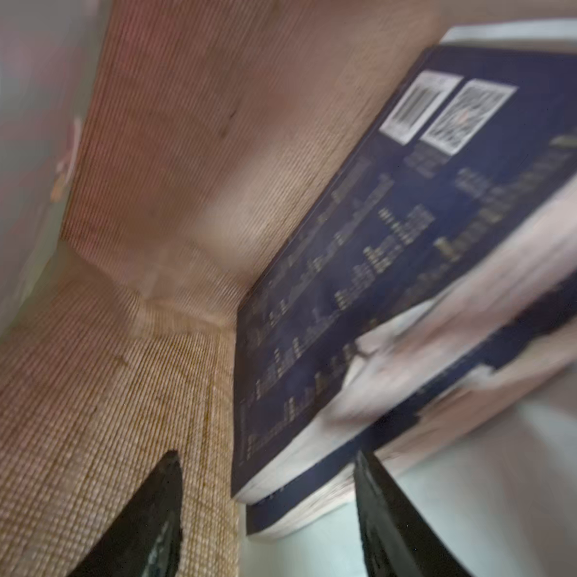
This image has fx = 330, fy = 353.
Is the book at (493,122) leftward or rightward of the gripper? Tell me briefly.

Measured against the claw, the book at (493,122) lies right.

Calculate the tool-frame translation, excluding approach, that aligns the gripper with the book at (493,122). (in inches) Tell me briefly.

The gripper should go 2.9 in right and 3.3 in up.

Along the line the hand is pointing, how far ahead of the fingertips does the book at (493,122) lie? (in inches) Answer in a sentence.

The gripper's remaining advance to be level with the book at (493,122) is 2.1 in.

